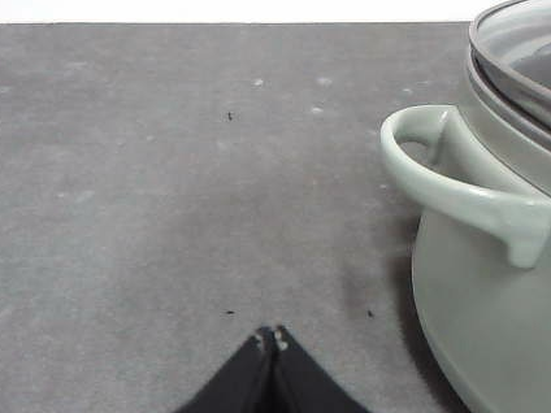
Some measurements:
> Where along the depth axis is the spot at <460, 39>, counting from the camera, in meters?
0.68 m
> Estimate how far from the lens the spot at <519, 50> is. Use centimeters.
27 cm
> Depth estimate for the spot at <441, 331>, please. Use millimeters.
245 mm
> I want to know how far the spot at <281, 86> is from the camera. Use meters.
0.56 m
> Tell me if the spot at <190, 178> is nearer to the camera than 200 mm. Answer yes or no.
no
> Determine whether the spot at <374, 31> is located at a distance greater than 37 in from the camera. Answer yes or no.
no
